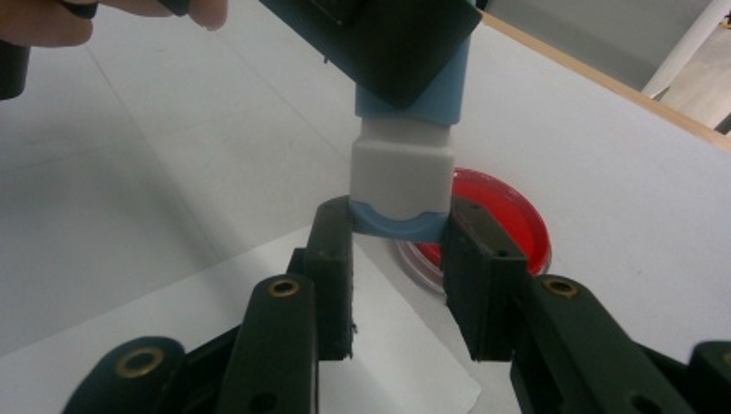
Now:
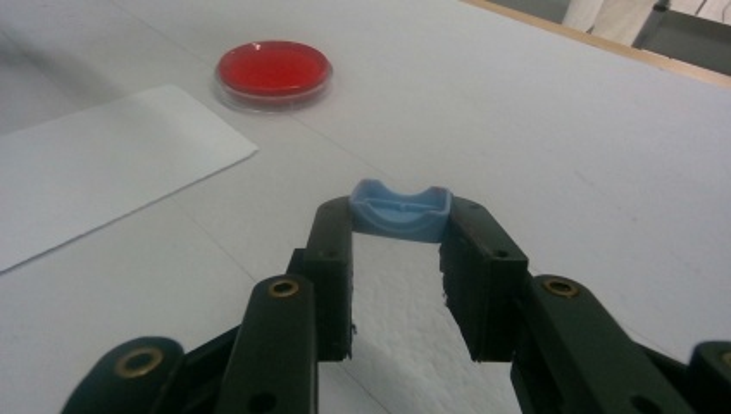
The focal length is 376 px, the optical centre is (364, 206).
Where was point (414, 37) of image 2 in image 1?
[605, 162]
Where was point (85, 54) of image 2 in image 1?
[214, 144]
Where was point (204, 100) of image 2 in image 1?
[379, 261]
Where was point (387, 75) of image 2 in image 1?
[597, 234]
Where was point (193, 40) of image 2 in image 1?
[342, 134]
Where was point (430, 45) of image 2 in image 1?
[630, 182]
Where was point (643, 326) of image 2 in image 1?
out of view
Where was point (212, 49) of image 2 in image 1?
hidden
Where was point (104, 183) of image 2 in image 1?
out of view
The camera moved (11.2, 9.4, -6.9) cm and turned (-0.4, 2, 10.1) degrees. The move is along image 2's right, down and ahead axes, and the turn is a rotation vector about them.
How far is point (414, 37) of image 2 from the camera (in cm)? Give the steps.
Match in image 1: (605, 162)
Lens distortion: small
Corrected for the turn = (605, 162) rotated by (0.4, -2, -10.1) degrees = (576, 121)
Shift in x = 576 - 414 = 162 px
Pixels from centre = 576 - 364 = 212 px
Depth = (focal length * move right - pixels from centre * move ahead) / shift = (376 * 11.2 - 212 * (-6.9)) / 162 = (4211.2 - (-1462.8)) / 162 = 5674 / 162 = 35.0 cm
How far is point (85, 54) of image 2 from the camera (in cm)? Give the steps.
Match in image 1: (214, 144)
Lens distortion: small
Corrected for the turn = (214, 144) rotated by (0.4, -2, -10.1) degrees = (189, 169)
Shift in y = 169 - 54 = 115 px
Pixels from centre = 169 - 206 = -37 px
Depth = (focal length * move down - pixels from centre * move ahead) / shift = (376 * 9.4 - (-37) * (-6.9)) / 115 = (3534.4 - 255.3) / 115 = 3279.1 / 115 = 28.5 cm
